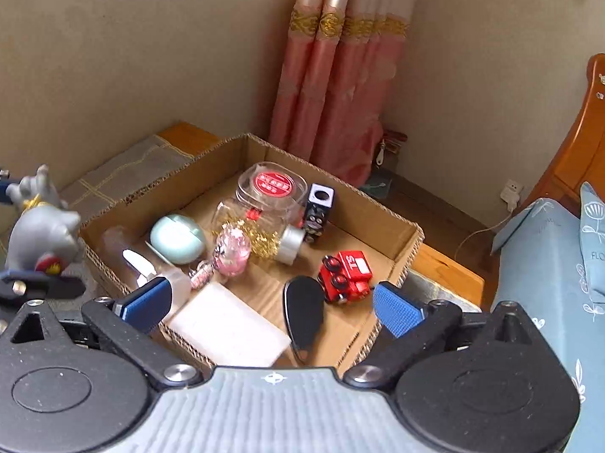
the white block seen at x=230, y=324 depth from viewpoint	23 cm
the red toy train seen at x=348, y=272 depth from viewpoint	30 cm
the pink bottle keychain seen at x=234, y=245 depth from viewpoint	29 cm
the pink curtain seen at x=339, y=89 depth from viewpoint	70 cm
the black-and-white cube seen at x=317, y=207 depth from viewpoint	34 cm
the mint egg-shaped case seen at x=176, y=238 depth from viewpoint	30 cm
